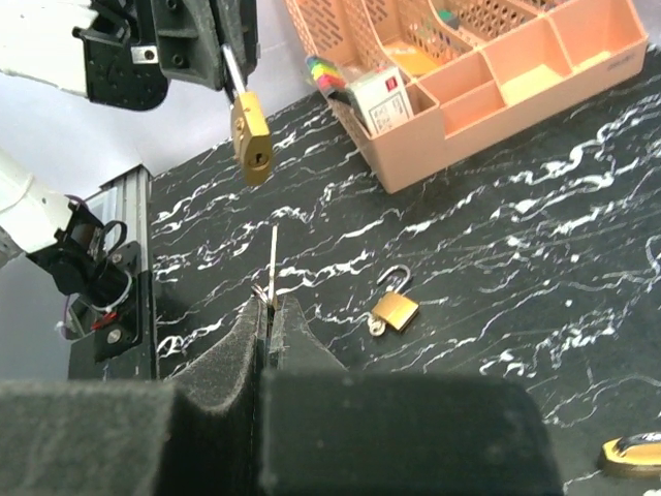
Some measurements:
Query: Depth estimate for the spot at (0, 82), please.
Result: approximately 66.3 centimetres
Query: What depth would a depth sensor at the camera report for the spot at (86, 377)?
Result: approximately 54.3 centimetres
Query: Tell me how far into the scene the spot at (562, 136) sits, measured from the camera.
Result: approximately 52.5 centimetres
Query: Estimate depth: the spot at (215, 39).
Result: approximately 21.3 centimetres
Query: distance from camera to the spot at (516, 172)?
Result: approximately 51.6 centimetres
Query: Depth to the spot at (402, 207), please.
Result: approximately 54.0 centimetres
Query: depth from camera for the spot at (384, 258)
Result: approximately 50.2 centimetres
